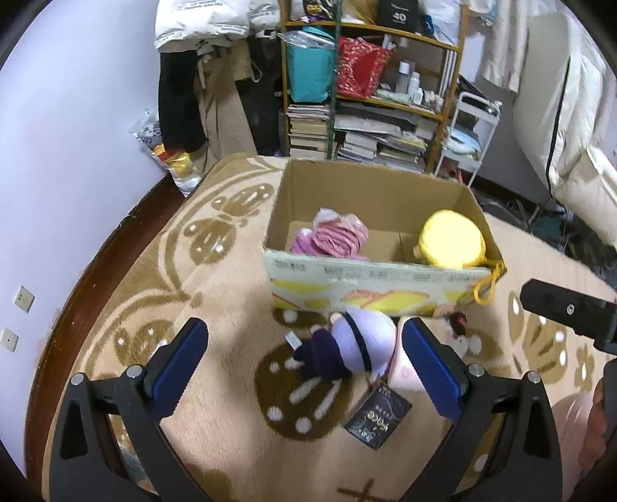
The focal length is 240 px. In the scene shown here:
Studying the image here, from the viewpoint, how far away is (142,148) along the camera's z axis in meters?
0.84

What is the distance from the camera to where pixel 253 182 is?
444mm

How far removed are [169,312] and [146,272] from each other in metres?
0.10

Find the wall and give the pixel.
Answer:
(77, 135)

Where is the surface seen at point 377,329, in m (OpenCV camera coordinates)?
(0.070, 0.075, 0.216)

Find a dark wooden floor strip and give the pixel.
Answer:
[135,216]

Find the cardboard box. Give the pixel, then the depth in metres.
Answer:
[370,278], 0.197 metres

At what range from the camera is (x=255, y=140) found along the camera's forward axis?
105.7cm

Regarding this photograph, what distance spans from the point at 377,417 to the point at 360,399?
0.03m

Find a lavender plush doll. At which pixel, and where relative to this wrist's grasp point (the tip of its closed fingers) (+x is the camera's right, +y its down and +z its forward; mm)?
(359,344), offset (51, 52, 79)

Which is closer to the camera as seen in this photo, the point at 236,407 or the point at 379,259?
the point at 236,407

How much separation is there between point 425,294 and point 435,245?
5.0 cm

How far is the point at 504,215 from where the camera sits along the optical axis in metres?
0.96

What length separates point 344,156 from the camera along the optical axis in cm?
103.2

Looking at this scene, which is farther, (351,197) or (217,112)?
(217,112)

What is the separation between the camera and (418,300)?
0.745 ft

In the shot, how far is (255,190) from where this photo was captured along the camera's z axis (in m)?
0.42

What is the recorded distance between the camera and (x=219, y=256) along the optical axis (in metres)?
0.32

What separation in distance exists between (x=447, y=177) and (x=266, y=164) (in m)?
0.99

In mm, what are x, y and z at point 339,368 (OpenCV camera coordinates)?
(34, 115, 214)

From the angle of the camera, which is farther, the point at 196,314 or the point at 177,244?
the point at 177,244
